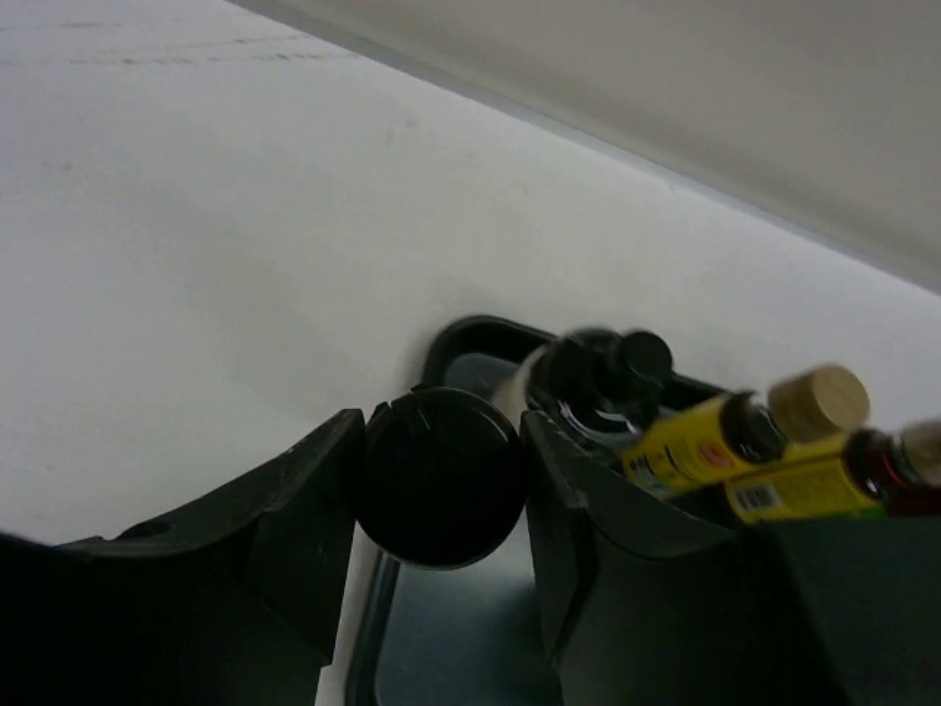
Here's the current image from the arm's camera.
How wide is the black lid at (438, 486), so I know how far to open the claw? -> 0.036 m or so.
From where this photo was taken, how far away is the black lid at (438, 486)? -> Depth: 0.124 m.
